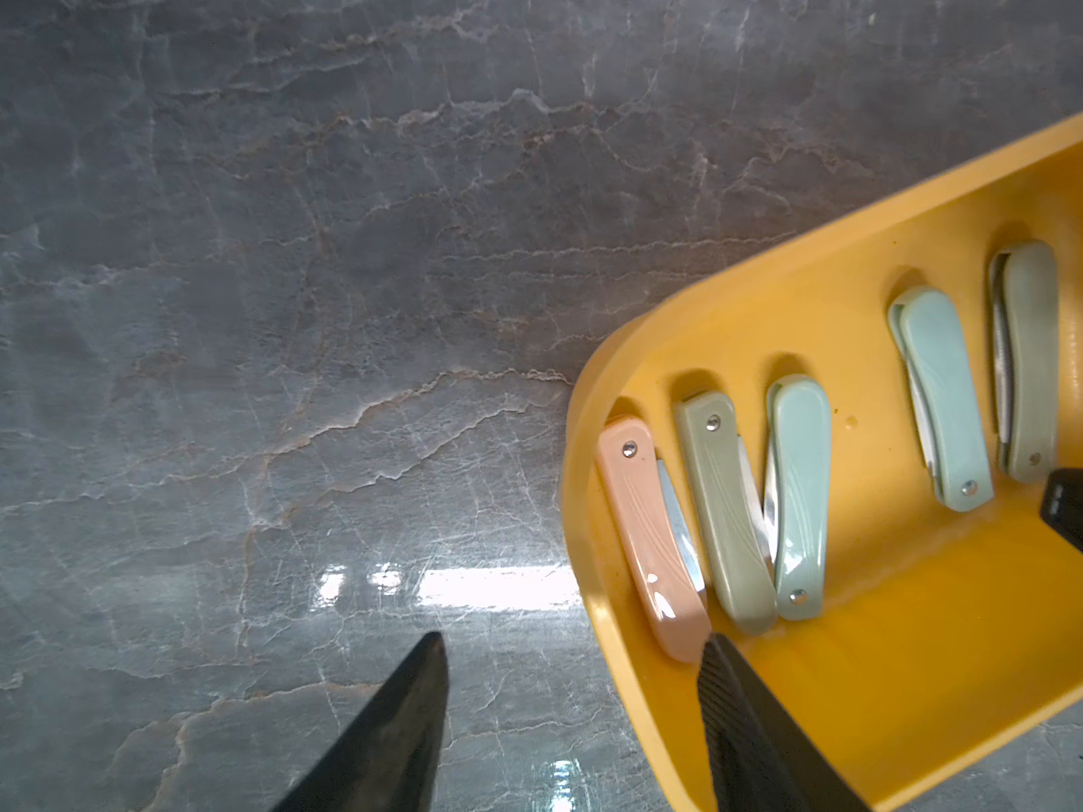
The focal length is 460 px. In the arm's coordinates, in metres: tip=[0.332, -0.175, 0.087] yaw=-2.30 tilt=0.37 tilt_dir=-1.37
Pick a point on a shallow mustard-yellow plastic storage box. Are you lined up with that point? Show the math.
Shallow mustard-yellow plastic storage box: pixel (974, 627)
Going straight down, the gripper lands at: (518, 506)
Gap right in the image ≈ 0.165 m
Gap up in the image ≈ -0.043 m
Image right, in the arm's axes = (cos(yaw), sin(yaw)) = (cos(-2.30), sin(-2.30)) = (-0.666, -0.746)
Image up, in the arm's axes = (-sin(yaw), cos(yaw)) = (0.746, -0.666)
Move = gap right × image right + gap up × image up = 0.165 × (-0.666, -0.746) + (-0.043) × (0.746, -0.666) = (-0.142, -0.094) m
New position = tip + move = (0.332, -0.175) + (-0.142, -0.094) = (0.190, -0.269) m
Distance to move = √((-0.142)² + (-0.094)²) = 0.170 m
Lined up (within 0.02 m)? 0.170 ≥ 0.02, so no
